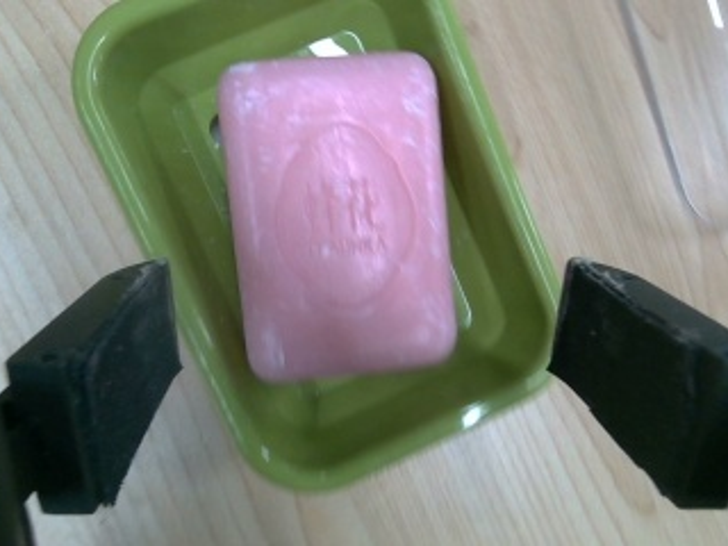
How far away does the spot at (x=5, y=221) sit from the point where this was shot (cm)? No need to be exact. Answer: Depth: 14 cm.
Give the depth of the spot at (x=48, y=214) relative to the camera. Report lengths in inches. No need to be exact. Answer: Somewhere near 5 in.
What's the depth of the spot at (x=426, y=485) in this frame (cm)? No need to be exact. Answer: It's roughly 16 cm from the lens.
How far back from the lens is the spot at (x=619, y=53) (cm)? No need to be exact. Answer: About 17 cm.
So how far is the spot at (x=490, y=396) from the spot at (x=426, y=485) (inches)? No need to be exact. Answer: approx 3 in
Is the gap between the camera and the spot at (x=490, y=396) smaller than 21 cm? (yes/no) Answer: yes
